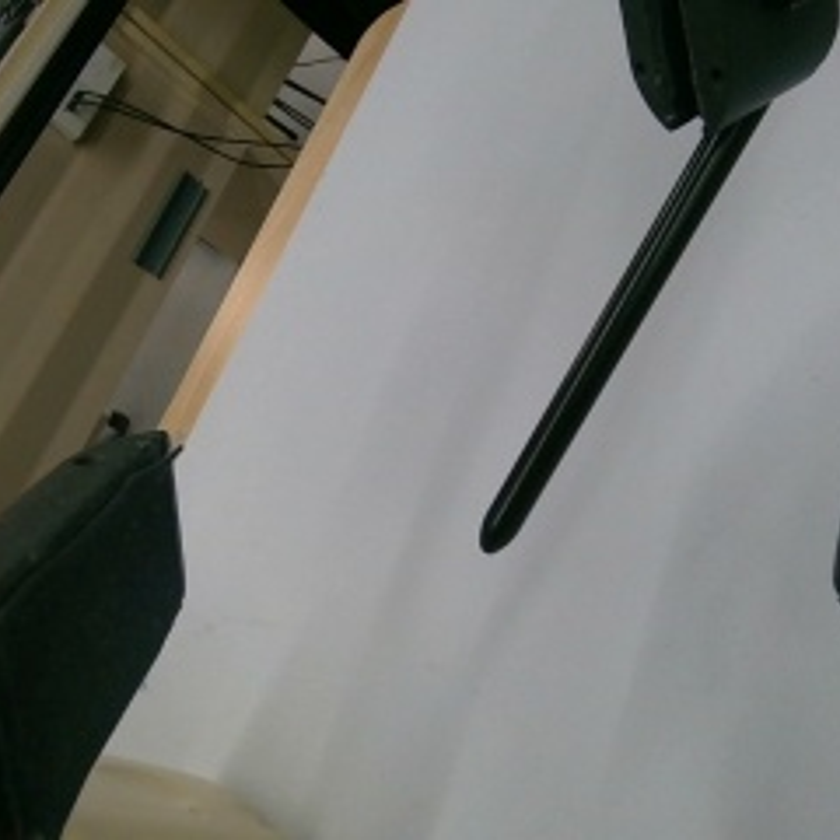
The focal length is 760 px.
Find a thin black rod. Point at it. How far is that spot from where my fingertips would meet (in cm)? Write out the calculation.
Where the fingertips would meet: pixel (493, 469), depth: about 11.4 cm
Thin black rod: pixel (722, 145), depth: about 13.4 cm
Ahead = object depth - fingertip depth = 13.4 - 11.4 = 2.0 cm
Right of the fingertips: about 4.2 cm
Down from the fingertips: about -5.6 cm
Total distance = sqrt(ahead^2 + right^2 + down^2) = sqrt(2.0^2 + 4.2^2 + (-5.6)^2) = 7.3 cm
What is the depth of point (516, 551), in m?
0.222
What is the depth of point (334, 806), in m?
0.222
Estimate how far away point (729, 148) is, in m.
0.134
